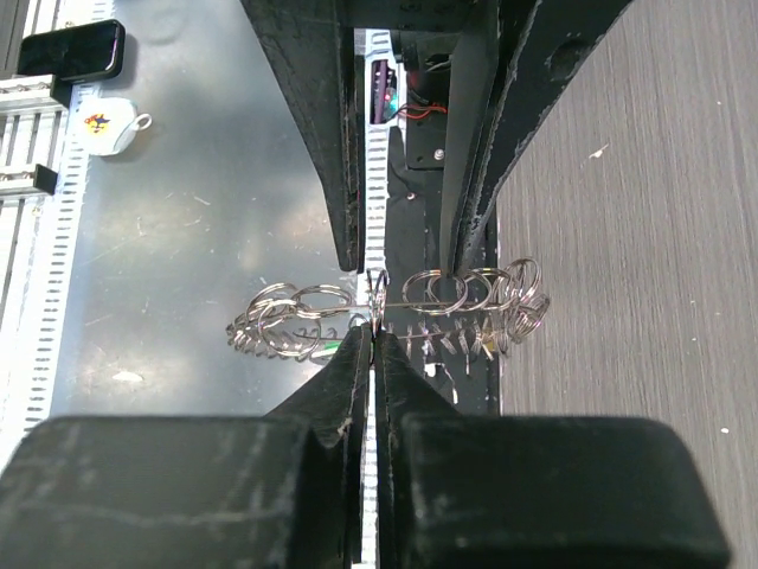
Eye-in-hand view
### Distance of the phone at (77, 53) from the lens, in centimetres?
Somewhere near 56.0 cm.

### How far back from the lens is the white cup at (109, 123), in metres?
I'd estimate 0.516 m.

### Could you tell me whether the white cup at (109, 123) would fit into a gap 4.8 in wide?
Yes.

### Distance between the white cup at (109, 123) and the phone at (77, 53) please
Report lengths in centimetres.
That's roughly 12.8 cm.

